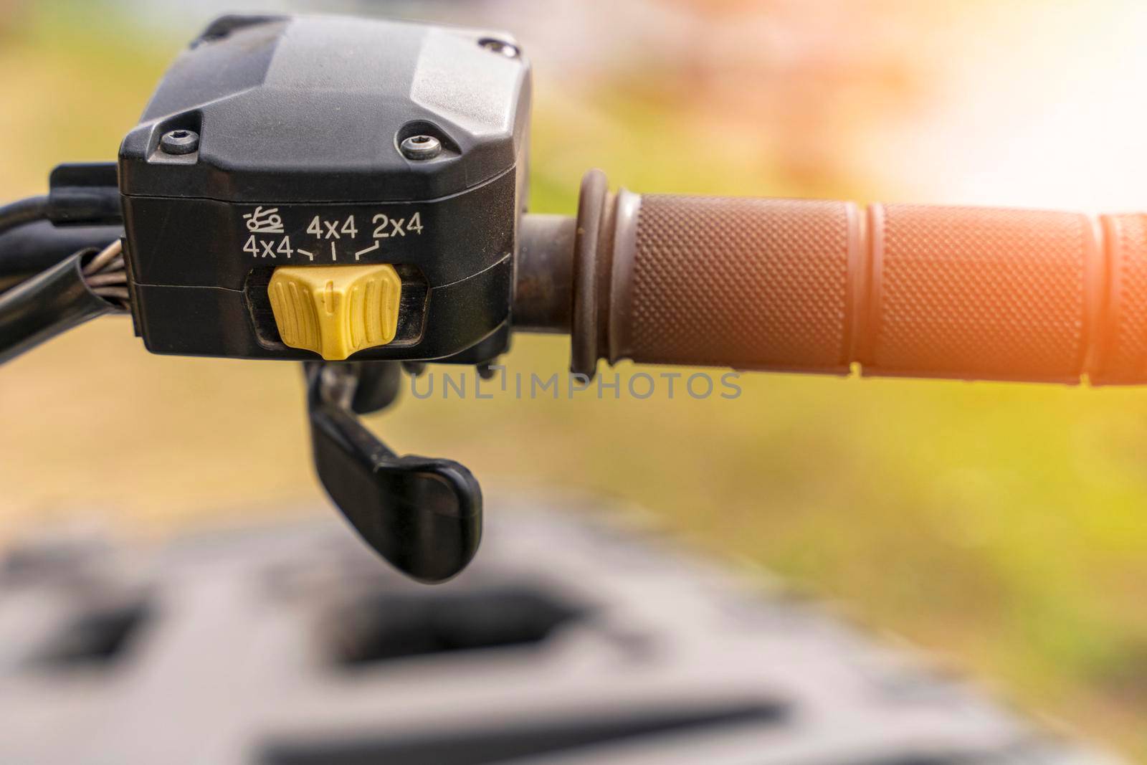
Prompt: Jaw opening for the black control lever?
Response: The black control lever is approximately 1.0in in width.

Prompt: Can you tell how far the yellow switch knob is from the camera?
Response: Along the camera's viewing axis, the yellow switch knob is 11.7in out.

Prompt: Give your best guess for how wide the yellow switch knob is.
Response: From the image, the width of the yellow switch knob is estimated at 0.9in.

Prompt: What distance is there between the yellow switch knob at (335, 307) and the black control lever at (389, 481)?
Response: A string stretched from the yellow switch knob at (335, 307) to the black control lever at (389, 481) would measure 1.8in.

